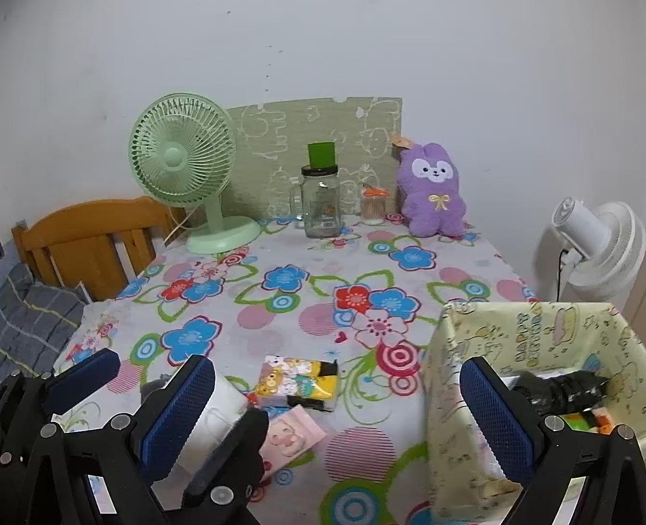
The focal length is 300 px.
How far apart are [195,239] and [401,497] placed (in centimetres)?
59.3

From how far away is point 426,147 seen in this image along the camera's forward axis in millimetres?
608

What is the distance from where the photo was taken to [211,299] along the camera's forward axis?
1.410 ft

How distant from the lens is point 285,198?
711mm

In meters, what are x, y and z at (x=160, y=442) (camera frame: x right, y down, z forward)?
(-0.047, 0.050, 0.063)

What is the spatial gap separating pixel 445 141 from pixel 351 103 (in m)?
0.234

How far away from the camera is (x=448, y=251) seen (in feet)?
1.675

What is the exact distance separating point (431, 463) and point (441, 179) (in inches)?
20.73

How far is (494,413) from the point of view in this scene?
7.4 cm

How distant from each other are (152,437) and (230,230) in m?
0.593

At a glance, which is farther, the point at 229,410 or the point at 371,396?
the point at 371,396

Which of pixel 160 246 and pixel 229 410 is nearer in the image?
pixel 229 410

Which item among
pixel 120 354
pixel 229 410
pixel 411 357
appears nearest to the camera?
pixel 229 410

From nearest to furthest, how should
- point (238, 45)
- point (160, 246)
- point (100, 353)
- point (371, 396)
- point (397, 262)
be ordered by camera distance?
point (100, 353), point (371, 396), point (397, 262), point (238, 45), point (160, 246)

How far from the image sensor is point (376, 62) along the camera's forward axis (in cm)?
54.7

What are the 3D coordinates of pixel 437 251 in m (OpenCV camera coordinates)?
(0.207, -0.021, 0.514)

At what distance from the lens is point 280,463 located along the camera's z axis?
0.196m

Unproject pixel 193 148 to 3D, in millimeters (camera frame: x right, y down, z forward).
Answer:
(-219, -193, 441)

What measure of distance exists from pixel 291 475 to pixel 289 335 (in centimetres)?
17.7

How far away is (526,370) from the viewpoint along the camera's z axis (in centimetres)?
22.7

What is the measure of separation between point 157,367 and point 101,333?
0.504 feet

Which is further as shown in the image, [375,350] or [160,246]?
[160,246]

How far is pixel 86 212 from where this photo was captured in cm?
70.2
